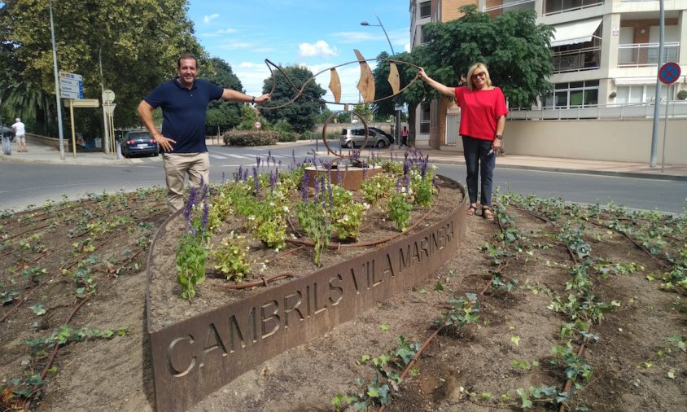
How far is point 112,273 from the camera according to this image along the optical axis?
4605mm

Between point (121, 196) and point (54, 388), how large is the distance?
6.66 m

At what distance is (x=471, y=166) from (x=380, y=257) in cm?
294

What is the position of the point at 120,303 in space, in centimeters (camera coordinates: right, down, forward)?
(-170, 74, 395)

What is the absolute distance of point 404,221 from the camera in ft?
15.2

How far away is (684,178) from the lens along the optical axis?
46.2 ft

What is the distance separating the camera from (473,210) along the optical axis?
21.0 feet

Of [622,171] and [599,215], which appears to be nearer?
[599,215]

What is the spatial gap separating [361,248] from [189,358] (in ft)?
6.57

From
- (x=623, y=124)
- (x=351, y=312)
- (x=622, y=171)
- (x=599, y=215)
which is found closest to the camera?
(x=351, y=312)

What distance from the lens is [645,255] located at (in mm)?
5074

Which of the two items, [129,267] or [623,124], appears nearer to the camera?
[129,267]

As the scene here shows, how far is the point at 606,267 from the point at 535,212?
2.51 metres

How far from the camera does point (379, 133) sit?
38.9 m

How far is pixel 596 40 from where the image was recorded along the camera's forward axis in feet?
84.4

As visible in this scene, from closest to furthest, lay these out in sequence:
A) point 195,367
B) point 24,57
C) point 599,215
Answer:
point 195,367
point 599,215
point 24,57

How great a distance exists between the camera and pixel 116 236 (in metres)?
5.89

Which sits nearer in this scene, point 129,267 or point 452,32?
point 129,267

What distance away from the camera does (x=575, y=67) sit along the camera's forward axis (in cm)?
2648

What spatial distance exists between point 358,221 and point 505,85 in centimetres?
2048

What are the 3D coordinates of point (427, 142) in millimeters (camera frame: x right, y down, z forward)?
(6656, -5049, 40906)

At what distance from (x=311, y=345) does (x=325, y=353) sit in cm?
12

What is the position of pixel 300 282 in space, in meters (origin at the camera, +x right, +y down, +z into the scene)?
(-0.25, 0.45, 3.01)
